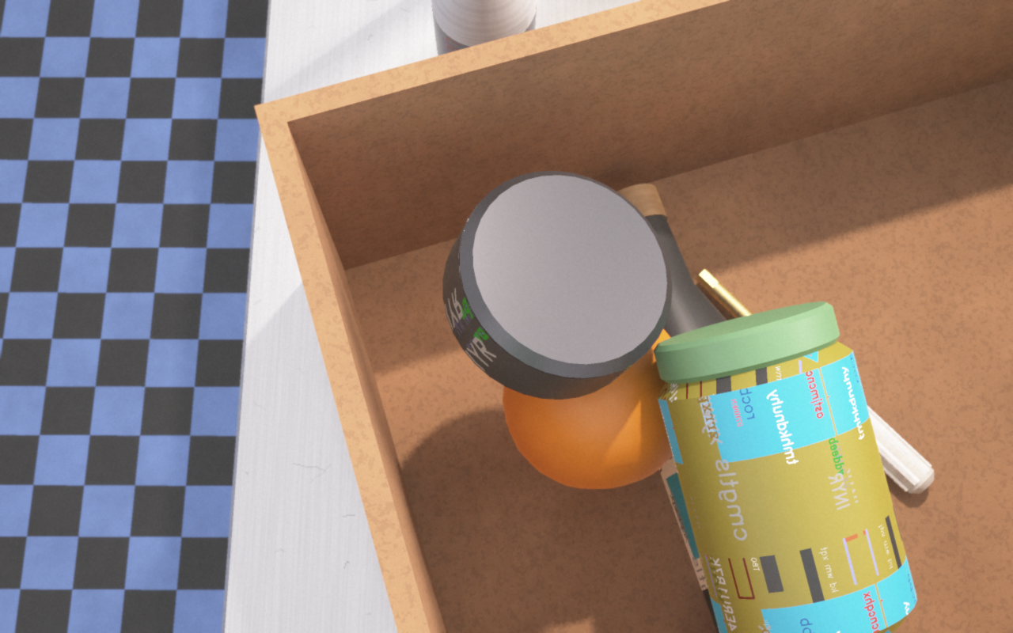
1. Measure the jar at pixel (783, 475) to point (500, 102), straight line. Use centimetres.
about 18.9 centimeters
2. Find the distance between the can at pixel (556, 285) and the camera. Use centimetres.
about 42.9 centimeters
3. Is the jar at pixel (783, 475) farther from the camera than point (153, 627), or is it the other way around?
point (153, 627)
4. Compute the depth of point (557, 464) in camera coordinates. Use centimetres.
about 47.6 centimeters
5. Please identify which of point (500, 102) and point (988, 268) is nearest the camera.
point (500, 102)
6. Depth comparison between point (358, 439) and point (710, 134): which is farther?
point (710, 134)
7. Work out how far point (502, 303) is from the camera's viewpoint. Use centimetres.
about 42.0 centimeters
